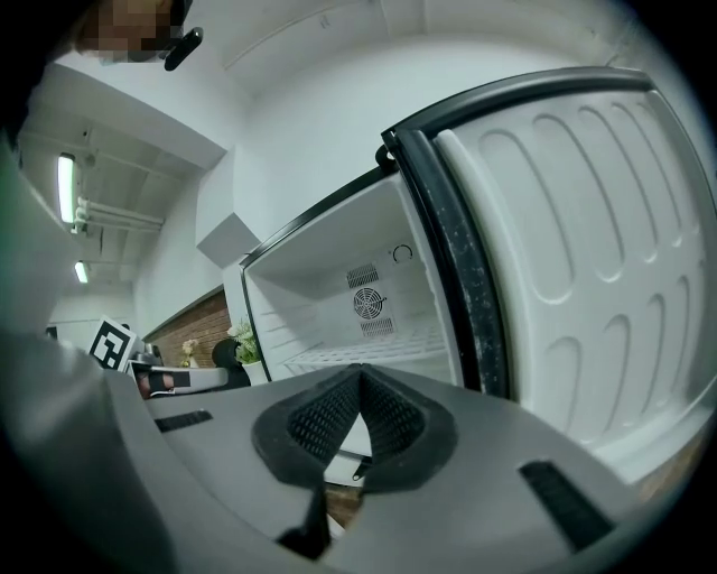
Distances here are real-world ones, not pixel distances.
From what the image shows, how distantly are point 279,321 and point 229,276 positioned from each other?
2.389 feet

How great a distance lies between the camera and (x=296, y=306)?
17.04 inches

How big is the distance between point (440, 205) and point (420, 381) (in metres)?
0.117

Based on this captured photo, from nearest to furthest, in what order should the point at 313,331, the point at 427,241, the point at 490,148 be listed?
the point at 490,148 → the point at 427,241 → the point at 313,331

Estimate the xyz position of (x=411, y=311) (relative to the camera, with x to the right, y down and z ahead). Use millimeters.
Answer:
(121, 61, 379)

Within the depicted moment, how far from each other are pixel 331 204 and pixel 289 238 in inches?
3.67

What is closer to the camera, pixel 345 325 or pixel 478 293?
pixel 478 293

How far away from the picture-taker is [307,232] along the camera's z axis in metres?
0.255

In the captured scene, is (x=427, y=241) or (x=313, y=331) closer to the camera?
(x=427, y=241)

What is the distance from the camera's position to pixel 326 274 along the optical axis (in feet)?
1.559

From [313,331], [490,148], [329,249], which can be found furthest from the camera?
[313,331]

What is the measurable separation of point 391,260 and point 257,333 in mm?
344

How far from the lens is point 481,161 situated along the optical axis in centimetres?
9.4

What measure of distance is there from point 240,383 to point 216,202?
34.70 inches

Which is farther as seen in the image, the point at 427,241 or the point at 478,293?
the point at 427,241

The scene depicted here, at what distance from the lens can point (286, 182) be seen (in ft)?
2.270

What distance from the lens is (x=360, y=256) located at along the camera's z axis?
0.421 metres

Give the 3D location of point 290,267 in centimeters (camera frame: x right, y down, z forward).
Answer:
(-16.1, -4.1, 38.0)

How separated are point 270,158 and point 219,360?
112.6 centimetres

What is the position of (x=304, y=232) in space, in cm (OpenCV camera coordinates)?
(-8.6, -8.2, 25.2)

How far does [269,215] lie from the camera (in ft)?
2.379

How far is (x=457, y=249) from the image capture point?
109 mm

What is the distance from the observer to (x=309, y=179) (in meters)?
0.646
